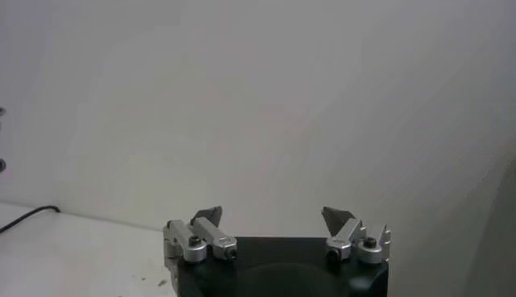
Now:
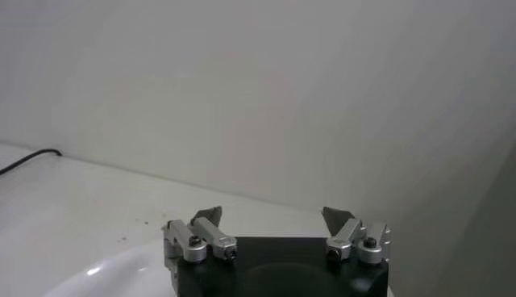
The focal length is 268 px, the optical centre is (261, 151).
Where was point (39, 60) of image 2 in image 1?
[48, 122]
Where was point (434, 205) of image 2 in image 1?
[433, 246]
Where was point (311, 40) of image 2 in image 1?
[299, 95]
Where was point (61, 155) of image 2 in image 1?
[60, 211]
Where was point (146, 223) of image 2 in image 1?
[143, 279]
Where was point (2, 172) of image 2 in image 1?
[3, 230]
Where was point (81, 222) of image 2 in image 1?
[76, 280]
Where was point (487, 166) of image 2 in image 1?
[478, 205]
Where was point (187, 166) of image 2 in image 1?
[185, 217]
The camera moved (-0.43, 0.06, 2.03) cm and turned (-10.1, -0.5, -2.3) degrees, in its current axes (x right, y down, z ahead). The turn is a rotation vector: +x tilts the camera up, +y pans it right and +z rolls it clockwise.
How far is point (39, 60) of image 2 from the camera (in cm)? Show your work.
Match in image 1: (48, 122)
Lens distortion: small
Without the rotation = (48, 122) rotated by (10.1, 0.5, 2.3) degrees = (46, 64)
Shift in x = 46 - 39 = 7 px, too small to triangulate
Estimated depth ≈ 51.4 cm
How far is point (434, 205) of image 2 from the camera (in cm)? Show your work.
Match in image 1: (433, 246)
Lens distortion: small
Without the rotation = (433, 246) rotated by (10.1, 0.5, 2.3) degrees = (425, 202)
Shift in x = 425 - 434 = -9 px, too small to triangulate
Estimated depth ≈ 48.7 cm
